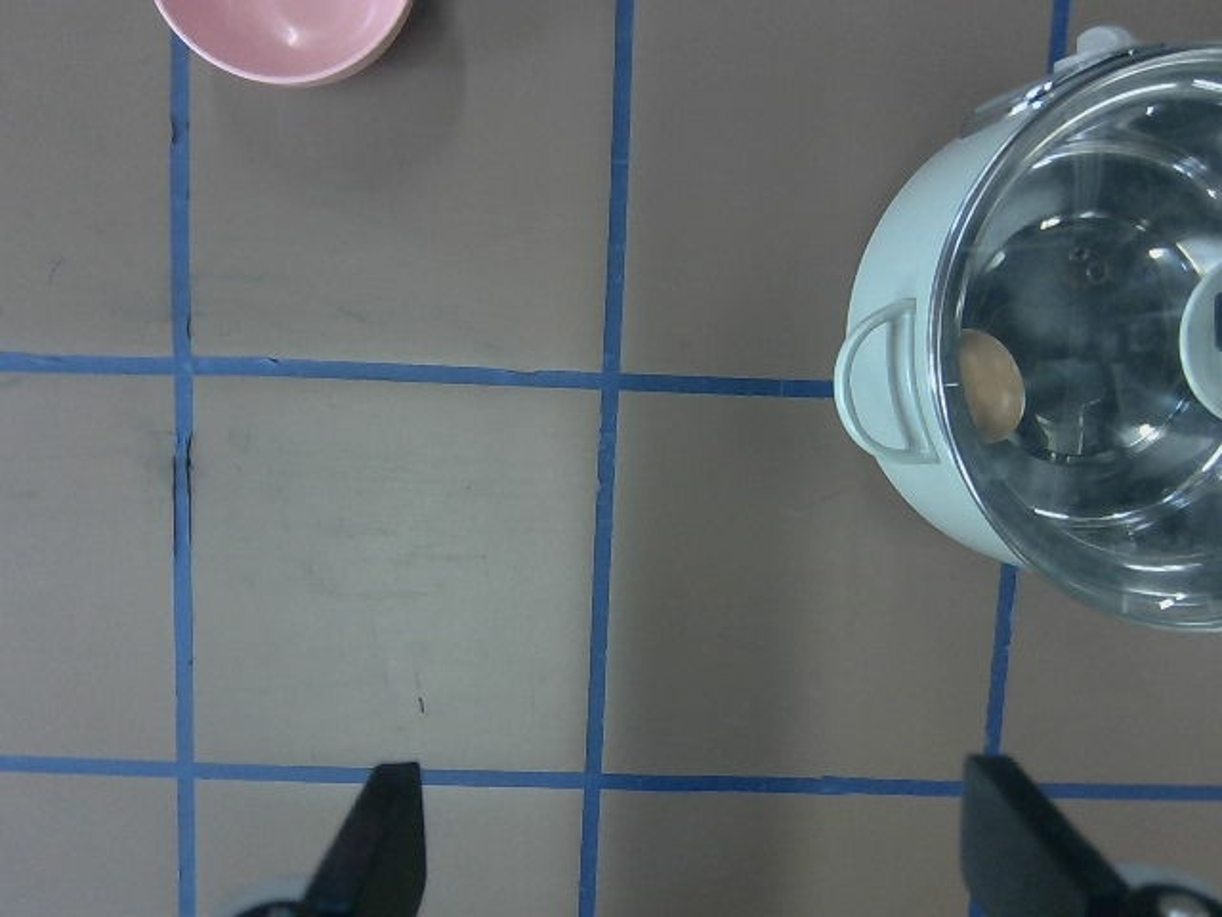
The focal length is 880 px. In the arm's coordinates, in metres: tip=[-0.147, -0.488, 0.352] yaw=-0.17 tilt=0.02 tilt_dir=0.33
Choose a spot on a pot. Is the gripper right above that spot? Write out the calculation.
Pot: at (1028, 367)
Where the gripper would land: (625, 503)
Error right in the image ≈ 0.216 m
Error up in the image ≈ 0.077 m
Image right, in the arm's axes = (cos(yaw), sin(yaw)) = (cos(-0.17), sin(-0.17)) = (0.986, -0.169)
Image up, in the arm's axes = (-sin(yaw), cos(yaw)) = (0.169, 0.986)
Move = error right · image right + error up · image up = 0.216 · (0.986, -0.169) + 0.077 · (0.169, 0.986) = (0.226, 0.039) m
New position = tip + move = (-0.147, -0.488) + (0.226, 0.039) = (0.079, -0.449) m
Length of the move = √(0.226² + 0.039²) = 0.229 m
Lined up (within 0.02 m)? 0.229 ≥ 0.02, so no
